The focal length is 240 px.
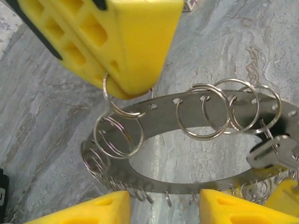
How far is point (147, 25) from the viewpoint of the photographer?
8.3 centimetres

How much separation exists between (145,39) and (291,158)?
9.9 centimetres

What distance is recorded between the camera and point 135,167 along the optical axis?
0.899 ft

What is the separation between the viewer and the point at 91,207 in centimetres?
7.6

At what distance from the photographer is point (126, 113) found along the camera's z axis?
0.106 metres

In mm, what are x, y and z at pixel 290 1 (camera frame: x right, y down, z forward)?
(166, -129, 270)

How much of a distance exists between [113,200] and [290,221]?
5.4 cm

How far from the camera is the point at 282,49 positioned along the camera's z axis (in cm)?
24.6

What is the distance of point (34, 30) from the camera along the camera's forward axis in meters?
0.103

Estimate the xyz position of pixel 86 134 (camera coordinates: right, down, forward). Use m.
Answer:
(-0.089, 0.032, 0.344)

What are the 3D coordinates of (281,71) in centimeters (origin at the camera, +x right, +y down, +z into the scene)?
(13.5, -4.1, 23.6)

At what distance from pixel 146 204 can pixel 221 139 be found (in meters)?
0.102

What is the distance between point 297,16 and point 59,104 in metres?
0.371

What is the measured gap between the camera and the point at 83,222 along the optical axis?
0.072m

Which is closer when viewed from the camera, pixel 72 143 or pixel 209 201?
pixel 209 201

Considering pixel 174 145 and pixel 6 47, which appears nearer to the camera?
pixel 174 145

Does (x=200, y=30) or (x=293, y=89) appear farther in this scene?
(x=200, y=30)

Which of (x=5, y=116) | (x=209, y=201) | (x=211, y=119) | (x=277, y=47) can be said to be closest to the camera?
(x=209, y=201)

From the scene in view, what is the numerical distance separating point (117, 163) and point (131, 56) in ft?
0.240

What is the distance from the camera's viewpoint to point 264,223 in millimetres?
67

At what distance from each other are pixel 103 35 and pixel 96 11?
1.2 centimetres

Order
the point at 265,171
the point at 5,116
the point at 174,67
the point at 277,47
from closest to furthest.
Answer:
the point at 265,171
the point at 277,47
the point at 174,67
the point at 5,116

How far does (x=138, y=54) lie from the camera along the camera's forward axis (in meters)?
0.087
